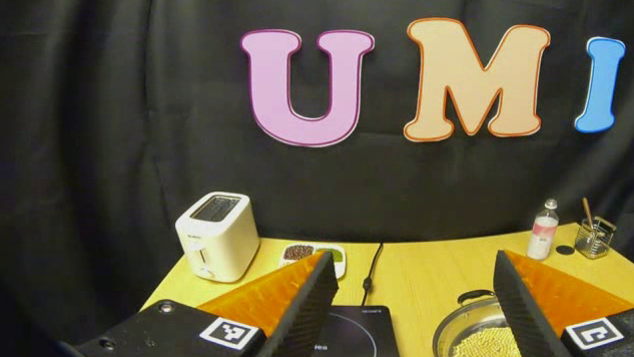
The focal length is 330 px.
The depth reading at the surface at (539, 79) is 55.6 cm.
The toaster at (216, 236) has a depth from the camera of 62.7 cm.
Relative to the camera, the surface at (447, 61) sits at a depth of 59.0 cm.
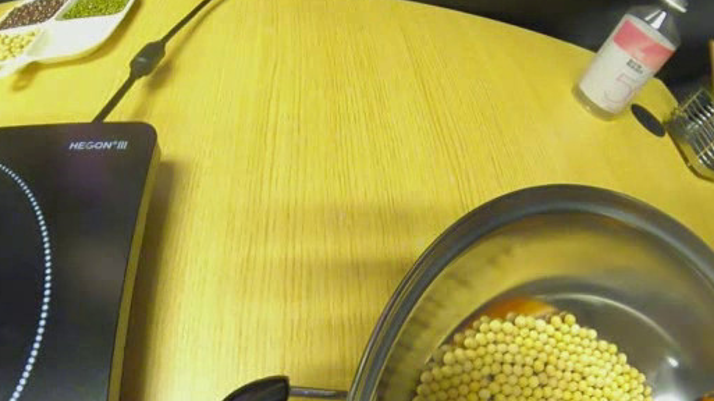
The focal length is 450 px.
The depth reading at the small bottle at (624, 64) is 33.2 cm.
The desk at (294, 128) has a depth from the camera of 30.0 cm.
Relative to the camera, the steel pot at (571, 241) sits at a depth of 19.7 cm.
